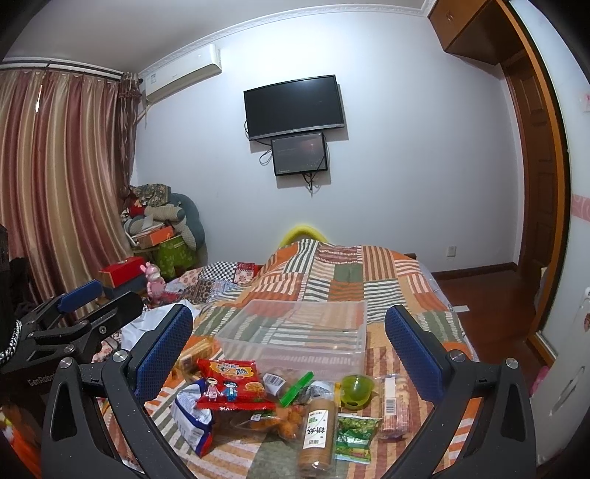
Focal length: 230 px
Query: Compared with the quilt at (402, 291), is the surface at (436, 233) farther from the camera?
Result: yes
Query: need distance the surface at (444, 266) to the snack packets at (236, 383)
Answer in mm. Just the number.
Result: 1964
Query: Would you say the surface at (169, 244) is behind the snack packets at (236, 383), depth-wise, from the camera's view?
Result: yes
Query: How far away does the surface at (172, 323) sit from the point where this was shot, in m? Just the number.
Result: 0.088
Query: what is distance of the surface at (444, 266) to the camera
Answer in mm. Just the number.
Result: 1624
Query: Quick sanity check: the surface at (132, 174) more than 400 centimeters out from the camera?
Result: no
